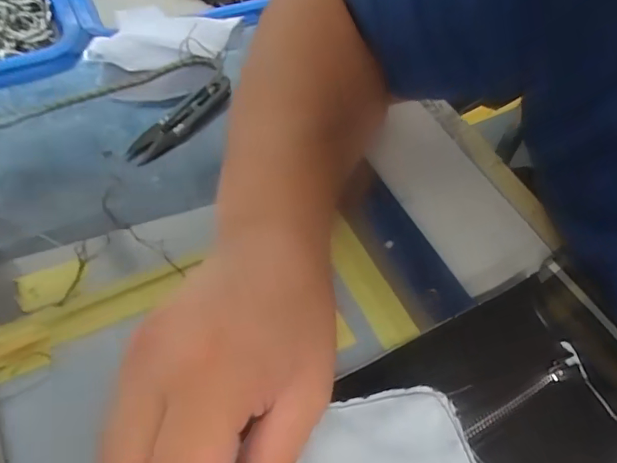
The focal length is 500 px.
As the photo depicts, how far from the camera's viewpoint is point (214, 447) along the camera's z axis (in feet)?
0.567

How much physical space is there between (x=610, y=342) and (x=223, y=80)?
0.347m

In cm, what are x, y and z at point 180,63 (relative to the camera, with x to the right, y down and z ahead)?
(-10.8, -14.2, 43.3)

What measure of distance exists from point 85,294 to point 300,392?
174 millimetres

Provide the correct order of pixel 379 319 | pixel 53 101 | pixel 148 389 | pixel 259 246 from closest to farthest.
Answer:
1. pixel 148 389
2. pixel 259 246
3. pixel 379 319
4. pixel 53 101

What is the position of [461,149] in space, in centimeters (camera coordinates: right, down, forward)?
(13.1, -7.0, 42.1)

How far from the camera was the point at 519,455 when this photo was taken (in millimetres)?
266

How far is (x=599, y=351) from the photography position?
32.0 cm

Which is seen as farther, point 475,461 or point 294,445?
point 475,461

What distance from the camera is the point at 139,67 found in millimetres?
426

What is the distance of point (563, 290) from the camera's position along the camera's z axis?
0.342m

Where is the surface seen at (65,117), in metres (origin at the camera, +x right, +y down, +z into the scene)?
(-0.186, -0.087, 0.398)

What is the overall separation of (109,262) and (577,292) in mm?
315

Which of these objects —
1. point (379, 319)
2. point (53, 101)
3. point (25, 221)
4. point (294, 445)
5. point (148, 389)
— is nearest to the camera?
point (148, 389)

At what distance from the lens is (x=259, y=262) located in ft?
0.742

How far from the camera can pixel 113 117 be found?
1.311 feet

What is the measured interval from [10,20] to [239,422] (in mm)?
453

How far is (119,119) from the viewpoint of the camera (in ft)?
1.304

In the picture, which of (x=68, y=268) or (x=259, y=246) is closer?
(x=259, y=246)

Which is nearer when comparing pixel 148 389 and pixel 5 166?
pixel 148 389

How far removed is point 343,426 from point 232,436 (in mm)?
89

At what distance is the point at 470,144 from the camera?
0.423 meters

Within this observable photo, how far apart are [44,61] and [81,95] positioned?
0.177 ft
